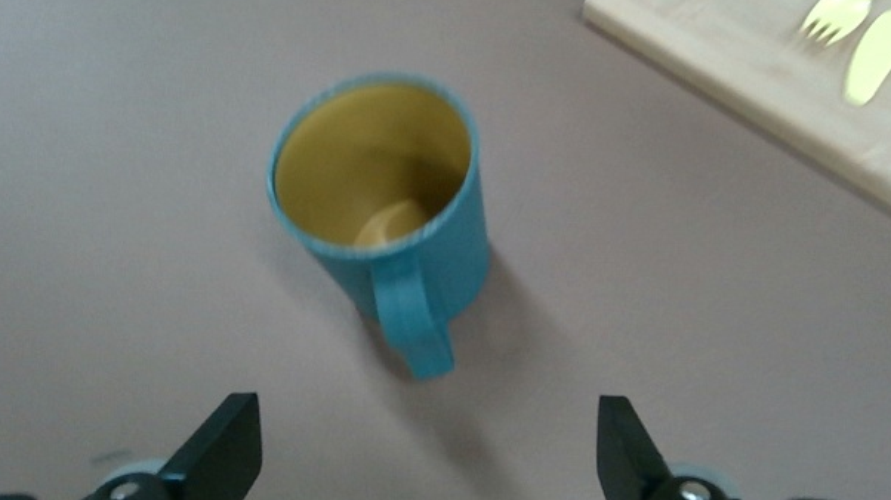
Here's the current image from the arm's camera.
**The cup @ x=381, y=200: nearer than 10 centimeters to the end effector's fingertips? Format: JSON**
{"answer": false}

